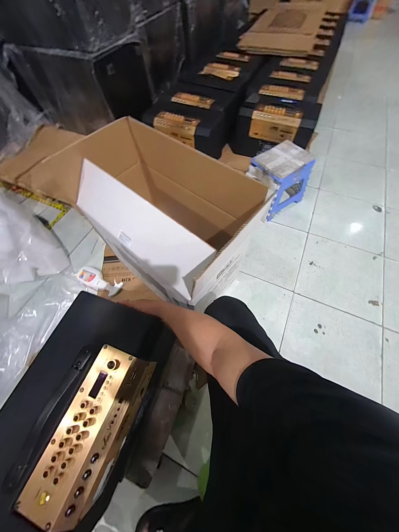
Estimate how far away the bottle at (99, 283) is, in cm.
97.2
